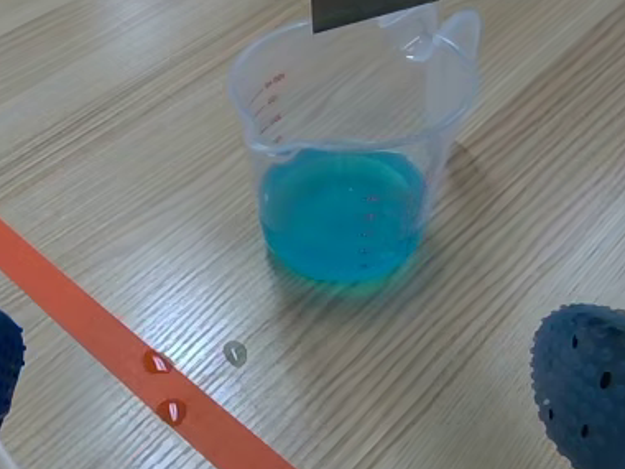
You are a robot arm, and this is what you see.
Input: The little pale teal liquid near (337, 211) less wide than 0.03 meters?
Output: Nope.
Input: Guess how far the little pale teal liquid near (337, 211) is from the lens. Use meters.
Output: Approx. 0.253 meters.
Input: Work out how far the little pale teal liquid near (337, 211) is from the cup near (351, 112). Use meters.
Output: Approx. 0.080 meters.
